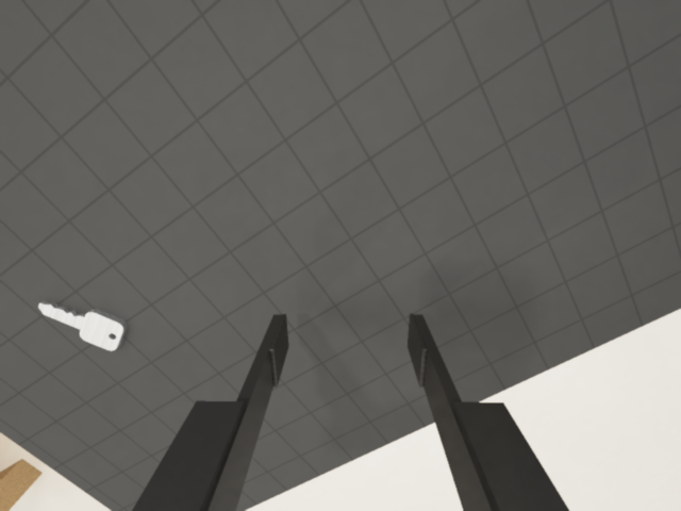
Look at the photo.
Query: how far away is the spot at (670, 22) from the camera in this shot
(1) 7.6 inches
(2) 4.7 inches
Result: (2)
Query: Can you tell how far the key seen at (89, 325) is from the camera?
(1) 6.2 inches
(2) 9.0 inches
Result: (1)
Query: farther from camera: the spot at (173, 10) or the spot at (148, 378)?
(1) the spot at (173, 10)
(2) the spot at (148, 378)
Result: (2)
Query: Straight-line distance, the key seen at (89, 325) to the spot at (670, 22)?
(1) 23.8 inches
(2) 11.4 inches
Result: (2)
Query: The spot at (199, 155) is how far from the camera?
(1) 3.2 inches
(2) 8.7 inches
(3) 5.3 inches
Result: (3)
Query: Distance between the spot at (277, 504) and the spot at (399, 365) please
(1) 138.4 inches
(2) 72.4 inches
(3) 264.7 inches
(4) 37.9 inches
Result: (2)
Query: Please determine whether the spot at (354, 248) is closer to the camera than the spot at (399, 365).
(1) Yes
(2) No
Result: (1)
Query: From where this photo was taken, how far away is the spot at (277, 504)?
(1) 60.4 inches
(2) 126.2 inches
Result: (1)
